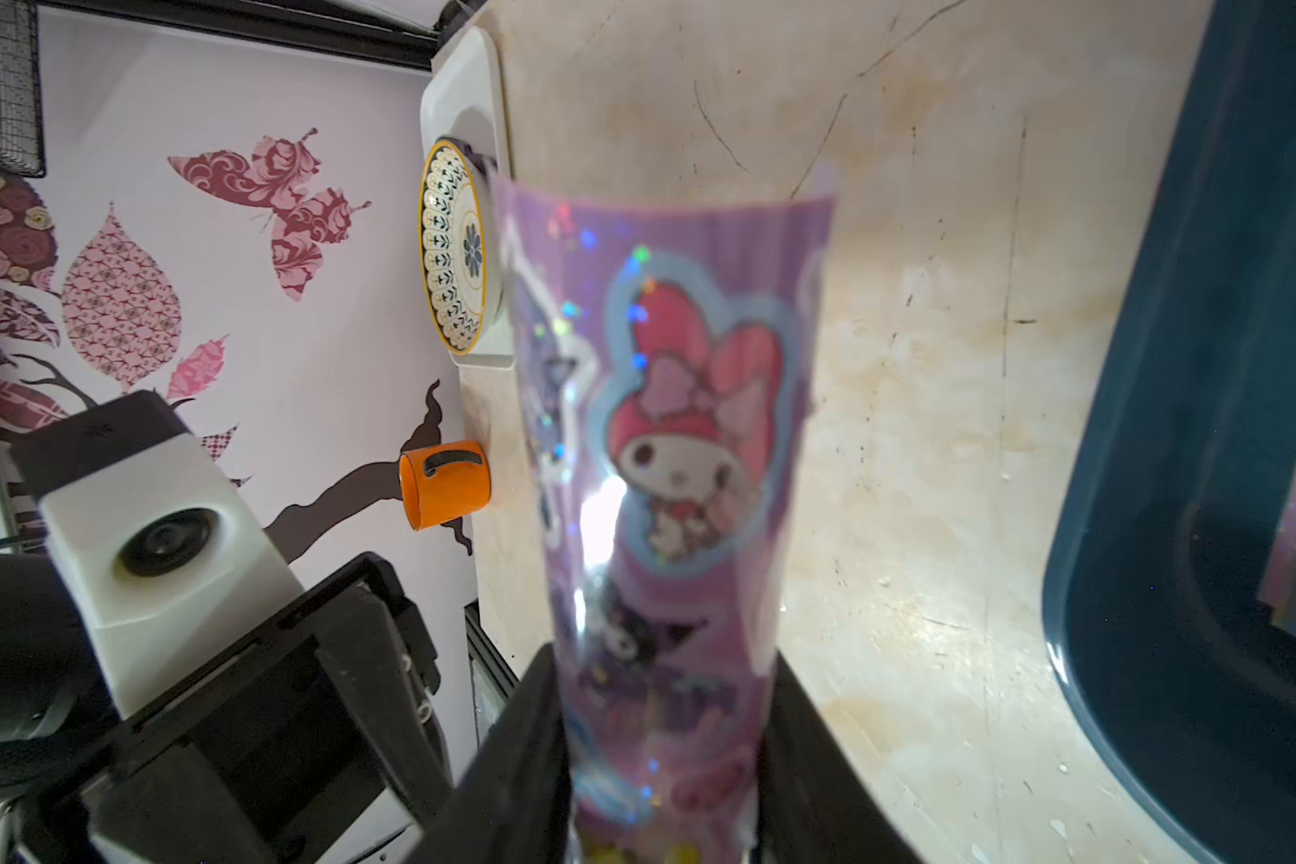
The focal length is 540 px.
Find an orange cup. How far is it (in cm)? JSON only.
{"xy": [443, 475], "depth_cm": 61.9}
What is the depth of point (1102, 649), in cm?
14.8
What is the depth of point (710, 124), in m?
0.30
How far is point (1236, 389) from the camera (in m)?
0.15
